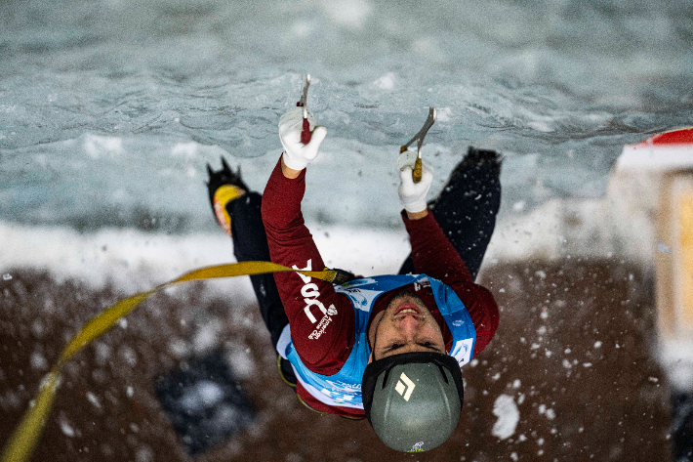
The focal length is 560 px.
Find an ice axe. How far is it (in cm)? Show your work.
Location: (419, 143)
Edges: (412, 179), (429, 107)
Span in pixels = √((429 − 412)² + (179 − 107)²) = 74 px
Physical span ≈ 20.5 cm
Depth = focal length × physical span ÷ span in pixels = 560 × 20.5 ÷ 74 = 155.1 cm
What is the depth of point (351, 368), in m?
1.427
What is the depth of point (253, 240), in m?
1.807
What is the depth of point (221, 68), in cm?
148.8
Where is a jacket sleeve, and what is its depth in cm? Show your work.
Location: (303, 291)
Edges: (277, 162), (334, 373)
Span in pixels = √((334 − 277)² + (373 − 162)²) = 219 px
Physical span ≈ 54.0 cm
Depth = focal length × physical span ÷ span in pixels = 560 × 54.0 ÷ 219 = 138.1 cm
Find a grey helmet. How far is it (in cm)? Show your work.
Location: (413, 399)
Edges: (370, 422), (461, 373)
Span in pixels = √((461 − 370)² + (422 − 373)²) = 103 px
Physical span ≈ 24.1 cm
Depth = focal length × physical span ÷ span in pixels = 560 × 24.1 ÷ 103 = 131.0 cm
